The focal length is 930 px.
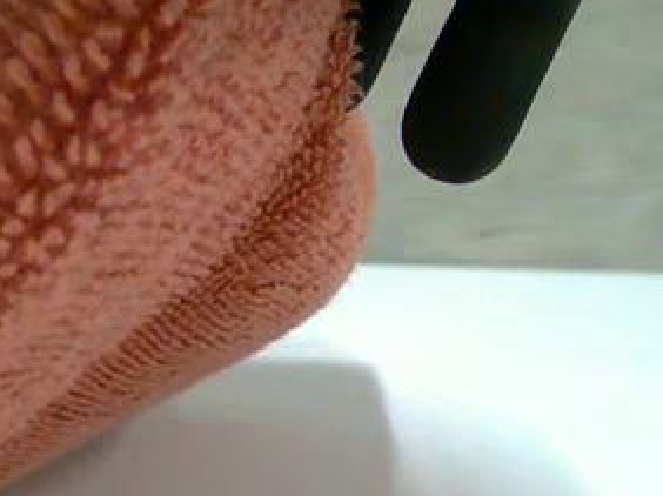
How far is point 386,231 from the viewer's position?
1.644 feet

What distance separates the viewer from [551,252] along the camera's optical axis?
1.682 ft

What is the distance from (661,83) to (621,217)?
0.234 ft

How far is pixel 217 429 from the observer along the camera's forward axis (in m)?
0.262

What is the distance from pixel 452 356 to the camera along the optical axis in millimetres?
348

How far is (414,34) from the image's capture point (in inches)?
18.90

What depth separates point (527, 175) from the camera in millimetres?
503

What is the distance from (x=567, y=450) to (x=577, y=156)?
10.35 inches

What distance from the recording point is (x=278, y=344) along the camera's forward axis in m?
0.345

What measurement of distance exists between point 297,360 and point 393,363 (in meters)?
0.033

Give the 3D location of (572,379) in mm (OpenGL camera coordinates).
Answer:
(78, -42, -329)

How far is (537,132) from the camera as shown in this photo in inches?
19.61

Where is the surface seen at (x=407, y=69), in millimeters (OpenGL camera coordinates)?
(38, 92, -484)

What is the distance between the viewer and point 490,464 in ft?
0.837

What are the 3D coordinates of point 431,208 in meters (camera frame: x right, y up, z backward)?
(0.051, 0.022, -0.501)

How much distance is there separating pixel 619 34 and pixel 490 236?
0.121 meters
